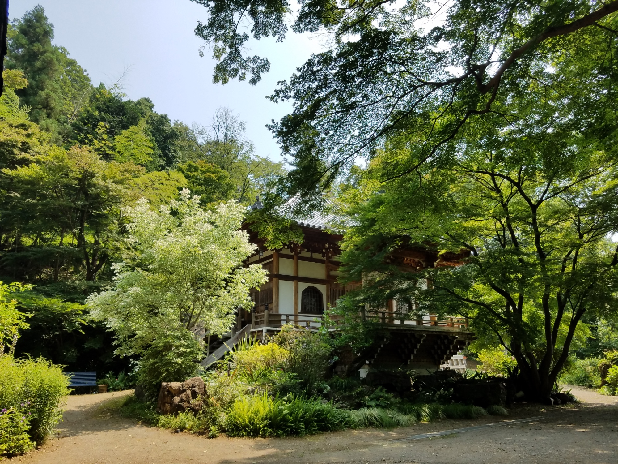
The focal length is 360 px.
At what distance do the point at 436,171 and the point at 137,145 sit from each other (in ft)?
60.0

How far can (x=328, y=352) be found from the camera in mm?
10234

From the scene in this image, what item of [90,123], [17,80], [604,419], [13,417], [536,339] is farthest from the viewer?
[90,123]

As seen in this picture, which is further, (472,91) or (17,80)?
(17,80)

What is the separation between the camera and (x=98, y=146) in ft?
61.5

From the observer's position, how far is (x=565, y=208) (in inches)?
401

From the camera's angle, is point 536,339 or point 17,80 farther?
point 17,80

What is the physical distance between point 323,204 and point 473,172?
5.70 m

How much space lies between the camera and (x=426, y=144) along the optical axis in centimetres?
652

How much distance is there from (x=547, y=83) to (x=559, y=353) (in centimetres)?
1158

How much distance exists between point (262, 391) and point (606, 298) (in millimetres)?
8387

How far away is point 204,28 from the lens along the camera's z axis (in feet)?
18.7

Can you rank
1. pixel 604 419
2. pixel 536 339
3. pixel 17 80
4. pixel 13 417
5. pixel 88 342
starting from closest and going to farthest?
pixel 13 417, pixel 604 419, pixel 536 339, pixel 88 342, pixel 17 80

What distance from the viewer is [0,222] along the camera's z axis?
15.4 metres

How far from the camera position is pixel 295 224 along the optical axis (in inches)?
274

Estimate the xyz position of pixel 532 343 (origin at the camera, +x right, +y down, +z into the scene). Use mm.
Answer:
(6228, 3116, 10141)

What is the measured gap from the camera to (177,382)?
27.7 feet

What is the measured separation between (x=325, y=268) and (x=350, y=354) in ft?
16.0

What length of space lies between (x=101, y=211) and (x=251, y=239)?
6.27m

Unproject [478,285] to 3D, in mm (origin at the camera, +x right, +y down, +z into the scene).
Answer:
(5636, 1765, 12109)

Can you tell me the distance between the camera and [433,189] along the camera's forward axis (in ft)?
24.1

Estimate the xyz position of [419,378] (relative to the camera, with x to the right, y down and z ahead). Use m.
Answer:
(3.52, 4.65, 11.58)

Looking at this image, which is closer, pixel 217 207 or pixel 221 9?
pixel 221 9
